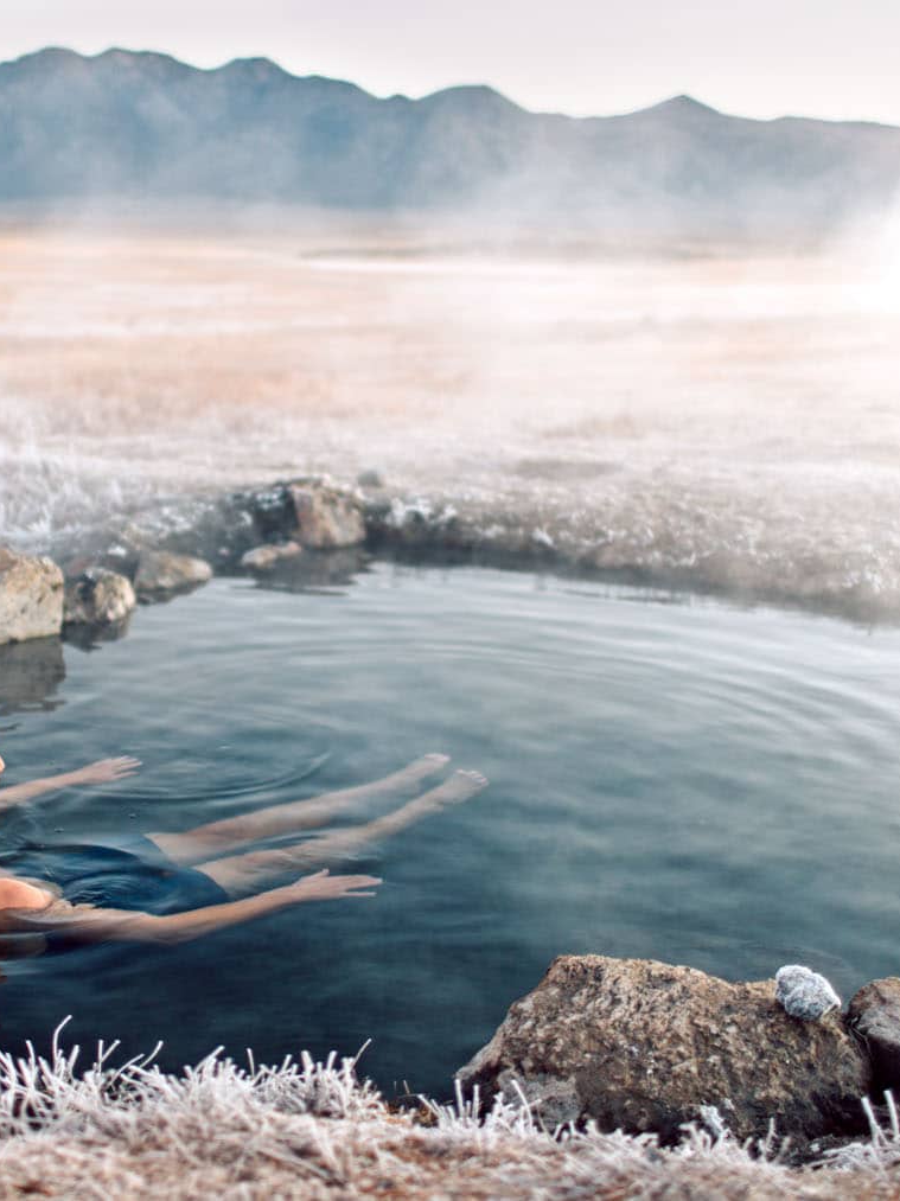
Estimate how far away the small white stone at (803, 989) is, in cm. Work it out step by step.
Edges: (775, 996), (840, 996)
Real span: about 17.4 cm
Span in pixels = 840 - 775 = 65 px
Focal length: about 1270 px
Depth = focal length * real span / span in pixels = 1270 * 17.4 / 65 = 340.0 cm
